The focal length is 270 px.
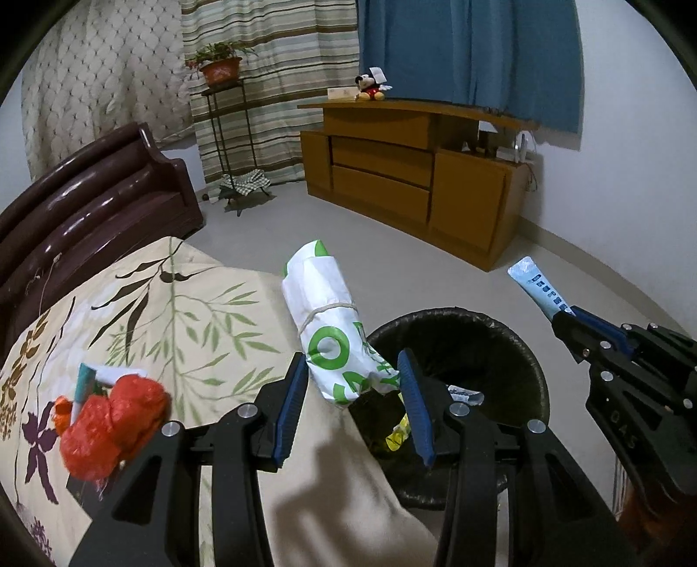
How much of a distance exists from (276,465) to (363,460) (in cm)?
10.2

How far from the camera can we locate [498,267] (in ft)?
3.796

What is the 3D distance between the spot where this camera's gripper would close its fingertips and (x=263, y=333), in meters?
0.093

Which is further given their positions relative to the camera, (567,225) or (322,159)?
(322,159)

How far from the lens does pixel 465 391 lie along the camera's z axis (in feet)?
1.121

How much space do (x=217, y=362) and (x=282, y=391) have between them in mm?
115

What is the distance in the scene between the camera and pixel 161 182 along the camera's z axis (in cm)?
143.6

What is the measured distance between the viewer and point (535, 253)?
1235mm

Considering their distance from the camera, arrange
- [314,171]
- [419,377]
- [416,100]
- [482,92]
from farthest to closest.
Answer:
1. [314,171]
2. [416,100]
3. [482,92]
4. [419,377]

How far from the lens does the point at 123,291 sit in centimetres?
26.8

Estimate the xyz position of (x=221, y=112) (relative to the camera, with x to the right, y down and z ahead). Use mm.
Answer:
(-957, -1319, 1445)

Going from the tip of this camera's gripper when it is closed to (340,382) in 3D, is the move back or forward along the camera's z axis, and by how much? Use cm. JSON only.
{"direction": "back", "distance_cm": 2.4}

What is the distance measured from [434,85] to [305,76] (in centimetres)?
95.6

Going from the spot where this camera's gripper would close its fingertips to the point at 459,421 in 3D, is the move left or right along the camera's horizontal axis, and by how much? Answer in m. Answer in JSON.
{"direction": "right", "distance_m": 0.032}

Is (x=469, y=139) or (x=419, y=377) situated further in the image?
(x=469, y=139)

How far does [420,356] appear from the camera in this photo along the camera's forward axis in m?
0.367

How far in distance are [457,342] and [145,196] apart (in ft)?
6.854

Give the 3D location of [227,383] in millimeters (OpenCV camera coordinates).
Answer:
(-85, 61, 161)

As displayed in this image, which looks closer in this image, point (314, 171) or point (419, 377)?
point (419, 377)

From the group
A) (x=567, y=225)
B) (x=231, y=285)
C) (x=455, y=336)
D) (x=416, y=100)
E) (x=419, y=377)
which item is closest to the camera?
(x=419, y=377)

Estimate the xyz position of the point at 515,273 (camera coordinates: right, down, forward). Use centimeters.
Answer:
(11.7, -1.4, 16.6)

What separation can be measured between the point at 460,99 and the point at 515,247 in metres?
0.900

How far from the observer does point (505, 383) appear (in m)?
0.298

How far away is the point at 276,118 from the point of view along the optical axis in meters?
1.671

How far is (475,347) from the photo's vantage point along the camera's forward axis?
33.7 centimetres

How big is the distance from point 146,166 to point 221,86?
859mm

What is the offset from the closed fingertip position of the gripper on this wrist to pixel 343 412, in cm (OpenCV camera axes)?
(-0.7, 5.3, 5.3)
